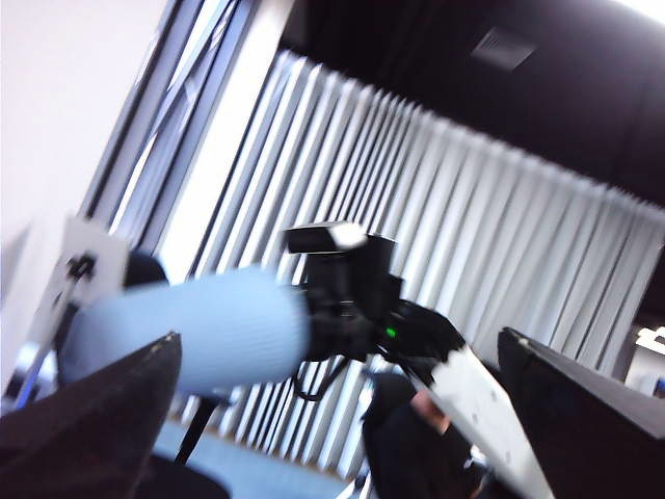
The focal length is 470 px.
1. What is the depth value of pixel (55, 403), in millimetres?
It's roughly 90 mm from the lens.
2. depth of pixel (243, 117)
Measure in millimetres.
Approximately 2909 mm.
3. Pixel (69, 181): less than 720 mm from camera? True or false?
false
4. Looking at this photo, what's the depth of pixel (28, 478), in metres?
Looks like 0.076 m.
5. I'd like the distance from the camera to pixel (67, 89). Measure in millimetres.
Approximately 1152 mm.
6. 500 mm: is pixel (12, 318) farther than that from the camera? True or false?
true
